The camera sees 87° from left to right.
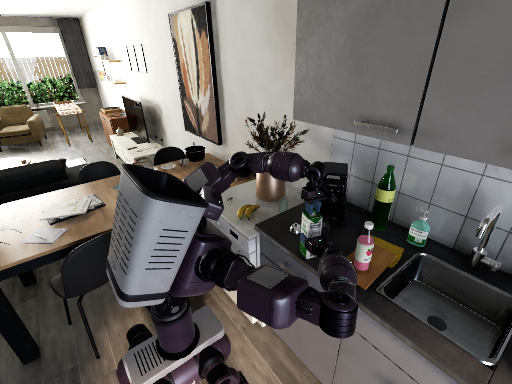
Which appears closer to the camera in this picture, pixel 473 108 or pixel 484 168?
pixel 473 108

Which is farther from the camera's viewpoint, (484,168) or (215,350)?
(215,350)

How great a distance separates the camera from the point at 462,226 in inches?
47.50

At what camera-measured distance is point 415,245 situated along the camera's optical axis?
128.8 centimetres

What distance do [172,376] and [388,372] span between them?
88.0 cm

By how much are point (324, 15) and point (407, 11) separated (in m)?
0.33

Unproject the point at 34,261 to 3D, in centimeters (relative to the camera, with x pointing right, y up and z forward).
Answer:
(-129.7, -40.7, 156.7)

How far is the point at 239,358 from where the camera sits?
68.70 inches

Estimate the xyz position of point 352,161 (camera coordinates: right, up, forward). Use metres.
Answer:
(0.564, 0.178, 1.565)

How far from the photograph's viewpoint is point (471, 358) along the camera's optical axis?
819 mm

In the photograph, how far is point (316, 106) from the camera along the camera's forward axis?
1215 millimetres

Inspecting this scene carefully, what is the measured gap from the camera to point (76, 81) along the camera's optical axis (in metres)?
7.04

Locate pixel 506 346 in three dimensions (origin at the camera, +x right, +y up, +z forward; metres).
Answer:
(0.792, -0.488, 0.846)

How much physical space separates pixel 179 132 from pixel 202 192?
9.272ft

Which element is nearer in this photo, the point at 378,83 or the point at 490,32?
the point at 490,32

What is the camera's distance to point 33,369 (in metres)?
1.72

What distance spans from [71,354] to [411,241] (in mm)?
2222

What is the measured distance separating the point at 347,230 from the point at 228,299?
1226 millimetres

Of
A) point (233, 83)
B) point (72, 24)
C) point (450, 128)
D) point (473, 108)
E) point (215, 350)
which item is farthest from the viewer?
point (72, 24)

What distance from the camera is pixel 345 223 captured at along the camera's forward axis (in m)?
1.44

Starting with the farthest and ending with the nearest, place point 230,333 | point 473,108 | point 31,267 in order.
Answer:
point 230,333, point 31,267, point 473,108

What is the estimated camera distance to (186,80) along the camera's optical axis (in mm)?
2907

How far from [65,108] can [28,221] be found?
5665 millimetres
